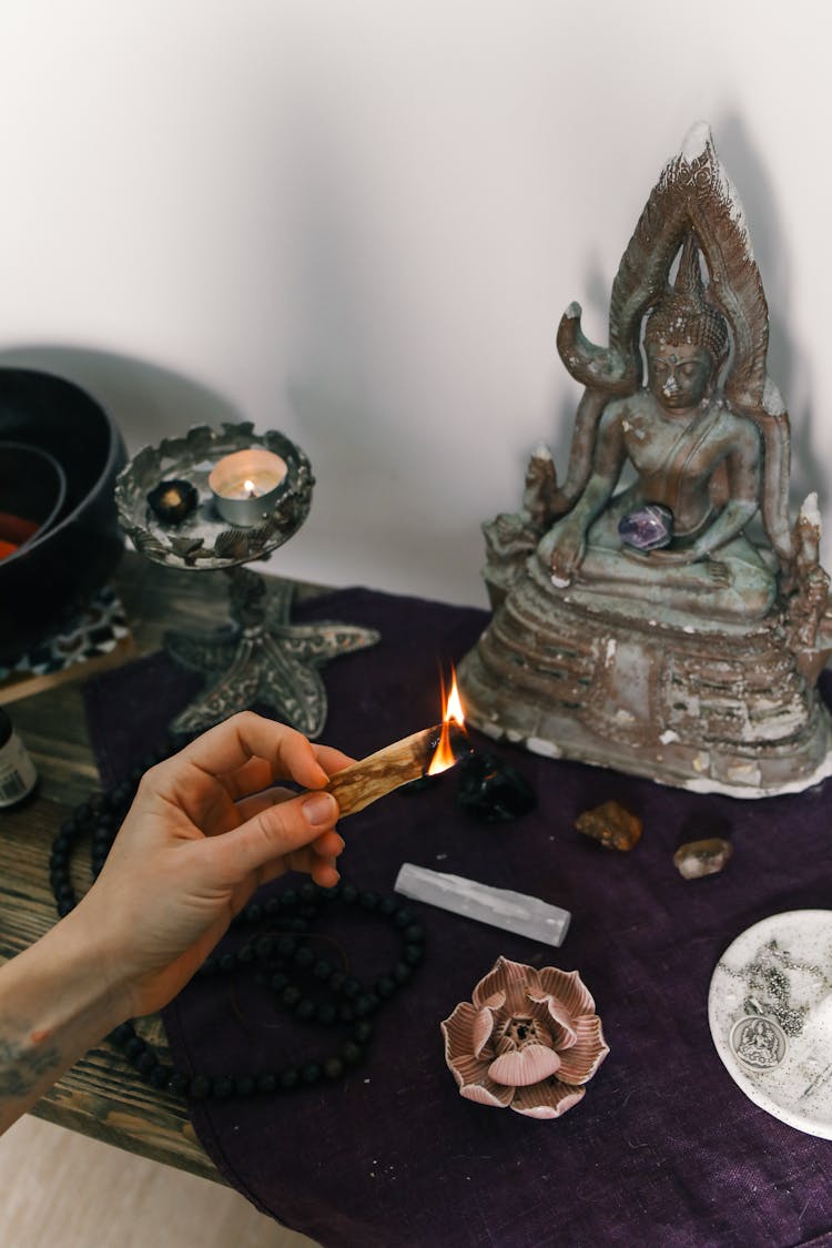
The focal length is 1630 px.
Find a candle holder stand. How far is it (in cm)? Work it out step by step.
Location: (253, 607)
Edges: (183, 437), (308, 737)
Apparent size = sqrt((308 - 183)^2 + (737 - 437)^2) = 325 px
Physical size ≈ 18.8 cm
Depth = focal length * physical size / apparent size = 1630 * 18.8 / 325 = 94.3 cm
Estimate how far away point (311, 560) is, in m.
1.076
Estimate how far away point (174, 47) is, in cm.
82.3
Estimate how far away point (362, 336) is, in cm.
91.3
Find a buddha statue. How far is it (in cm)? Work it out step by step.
Location: (672, 477)
Edges: (661, 600), (691, 233)
Apparent size = sqrt((691 - 661)^2 + (600 - 233)^2) = 368 px
Physical size ≈ 19.1 cm
Depth = focal length * physical size / apparent size = 1630 * 19.1 / 368 = 84.6 cm
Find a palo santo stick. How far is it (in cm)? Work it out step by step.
Location: (391, 768)
Edges: (334, 798), (462, 730)
Apparent size = sqrt((462 - 334)^2 + (798 - 730)^2) = 145 px
Physical size ≈ 6.0 cm
Depth = focal length * physical size / apparent size = 1630 * 6.0 / 145 = 67.4 cm
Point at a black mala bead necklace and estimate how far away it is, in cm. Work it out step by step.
Location: (260, 955)
Edges: (58, 839), (372, 1030)
Apparent size = sqrt((372 - 58)^2 + (1030 - 839)^2) = 368 px
Physical size ≈ 18.8 cm
Depth = focal length * physical size / apparent size = 1630 * 18.8 / 368 = 83.3 cm
